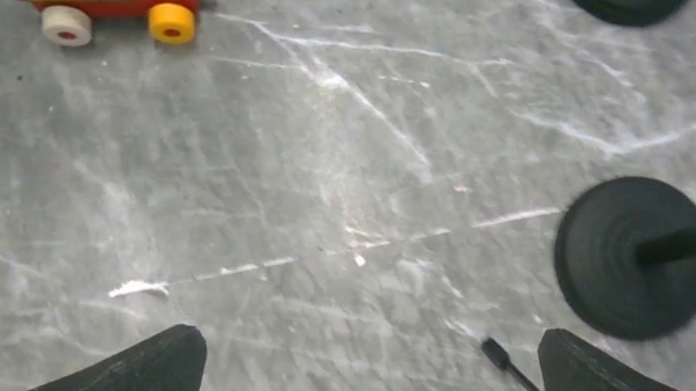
Along the tool axis, the black tripod stand near (x=636, y=238) sits beyond the tool tip by 17.9cm.
Measured against the claw, the black tripod stand near (x=636, y=238) lies right.
